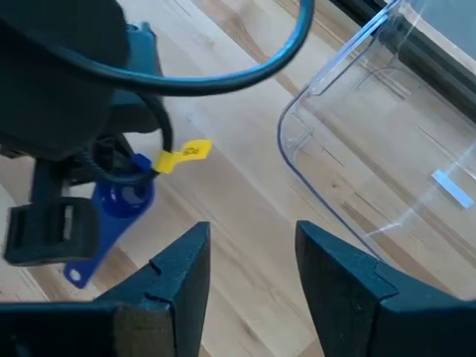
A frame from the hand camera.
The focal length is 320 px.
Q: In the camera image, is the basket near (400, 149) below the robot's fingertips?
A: No.
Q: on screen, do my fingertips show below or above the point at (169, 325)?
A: In the image, the fingertips are above the point at (169, 325).
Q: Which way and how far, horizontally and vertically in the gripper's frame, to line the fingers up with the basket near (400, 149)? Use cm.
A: It's 14.9 cm right and 2.1 cm down.
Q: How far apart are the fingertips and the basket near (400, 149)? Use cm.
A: That's about 24.1 cm.
